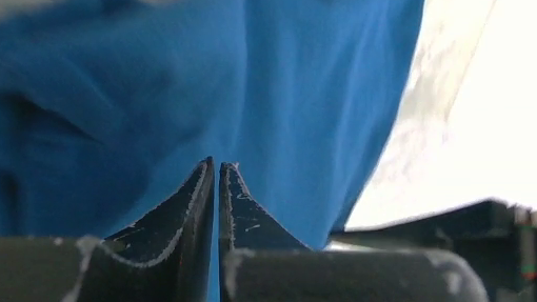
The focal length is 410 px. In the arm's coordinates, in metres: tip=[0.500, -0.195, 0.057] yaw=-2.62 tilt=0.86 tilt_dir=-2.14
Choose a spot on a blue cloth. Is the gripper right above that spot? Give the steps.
Blue cloth: pixel (62, 118)
Spot straight below the gripper: (183, 150)
Error right in the image ≈ -0.044 m
Error up in the image ≈ 0.032 m
Image right, in the arm's axes = (cos(yaw), sin(yaw)) = (cos(-2.62), sin(-2.62)) = (-0.867, -0.498)
Image up, in the arm's axes = (-sin(yaw), cos(yaw)) = (0.498, -0.867)
Move = error right · image right + error up · image up = -0.044 · (-0.867, -0.498) + 0.032 · (0.498, -0.867) = (0.054, -0.006) m
Goal = tip + move = (0.500, -0.195) + (0.054, -0.006) = (0.554, -0.201) m
Distance to move = √(0.054² + (-0.006)²) = 0.054 m
Lined up (within 0.02 m)? 0.054 ≥ 0.02, so no
